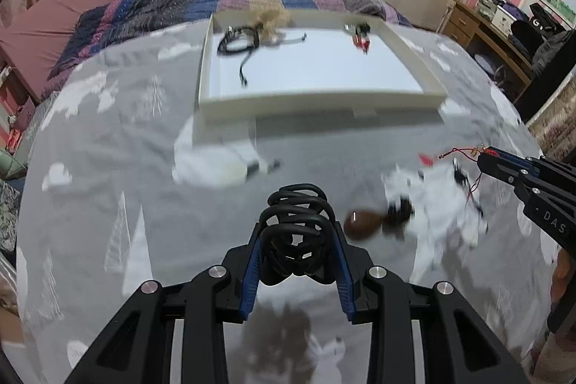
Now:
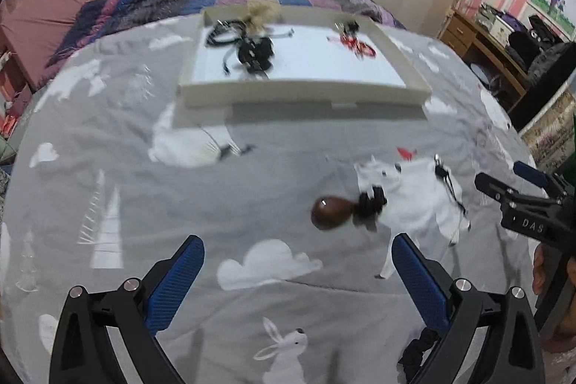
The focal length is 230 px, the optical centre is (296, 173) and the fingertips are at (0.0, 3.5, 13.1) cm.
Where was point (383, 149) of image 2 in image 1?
[405, 157]
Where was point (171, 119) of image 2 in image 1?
[191, 136]
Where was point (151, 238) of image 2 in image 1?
[183, 261]
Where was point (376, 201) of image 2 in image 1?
[404, 211]
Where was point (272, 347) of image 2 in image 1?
[312, 357]
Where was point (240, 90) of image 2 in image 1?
[263, 102]
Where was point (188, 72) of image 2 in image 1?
[205, 84]
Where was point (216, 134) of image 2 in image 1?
[241, 150]
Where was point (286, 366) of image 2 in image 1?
[325, 374]
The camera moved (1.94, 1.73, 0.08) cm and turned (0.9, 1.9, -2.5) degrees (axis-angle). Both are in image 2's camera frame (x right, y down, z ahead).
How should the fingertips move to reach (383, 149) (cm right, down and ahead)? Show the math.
In image 1: (405, 157)
Lens distortion: small
Without the rotation = (405, 157) rotated by (-0.9, -1.9, 2.5) degrees = (396, 165)
Parallax in y = 165 - 149 = 16 px
Pixels from centre = 165 - 173 = -8 px
Depth = (focal length * move down - pixels from centre * move ahead) / parallax = (230 * 1.73 - (-8) * 0.08) / 16 = (397.9 - (-0.64)) / 16 = 398.54 / 16 = 24.9 cm
Right of the camera ~ 10.0 cm
Down from the camera ~ -2.8 cm
From the fingertips = (right, down, depth) - fingertips = (10.0, -2.8, 24.9) - (0.0, 3.5, 13.1) = (10.0, -6.3, 11.8) cm
Between the fingers? no
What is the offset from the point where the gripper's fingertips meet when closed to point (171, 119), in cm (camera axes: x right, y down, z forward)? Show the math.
In image 1: (191, 136)
Lens distortion: too large to triangulate
Depth by eye ~ 21.6 cm
Right of the camera ~ -13.4 cm
Down from the camera ~ -5.8 cm
From the fingertips = (right, down, depth) - fingertips = (-13.4, -5.8, 21.6) - (0.0, 3.5, 13.1) = (-13.4, -9.3, 8.5) cm
Between the fingers? no
